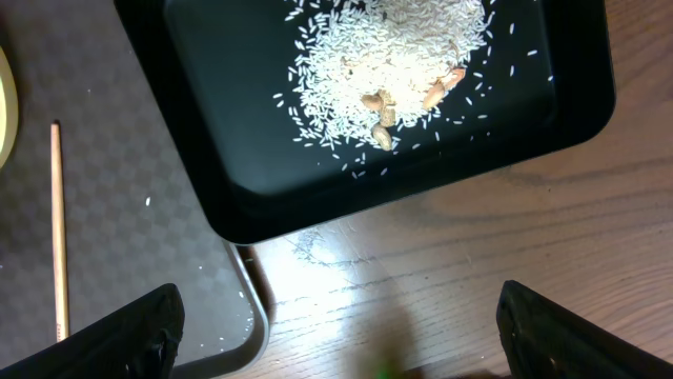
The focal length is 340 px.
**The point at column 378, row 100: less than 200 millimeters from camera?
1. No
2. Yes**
1. No

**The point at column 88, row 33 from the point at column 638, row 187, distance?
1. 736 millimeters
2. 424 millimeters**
2. 424 millimeters

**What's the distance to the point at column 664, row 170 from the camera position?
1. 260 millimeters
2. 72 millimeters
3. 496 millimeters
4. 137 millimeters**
1. 260 millimeters

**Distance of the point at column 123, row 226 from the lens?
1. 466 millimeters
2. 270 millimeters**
2. 270 millimeters

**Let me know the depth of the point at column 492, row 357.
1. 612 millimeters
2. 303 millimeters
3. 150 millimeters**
2. 303 millimeters

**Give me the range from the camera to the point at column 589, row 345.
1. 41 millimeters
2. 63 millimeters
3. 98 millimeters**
2. 63 millimeters

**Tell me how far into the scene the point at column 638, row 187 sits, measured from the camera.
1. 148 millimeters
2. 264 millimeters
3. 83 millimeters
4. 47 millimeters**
2. 264 millimeters

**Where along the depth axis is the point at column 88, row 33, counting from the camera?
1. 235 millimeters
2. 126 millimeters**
1. 235 millimeters

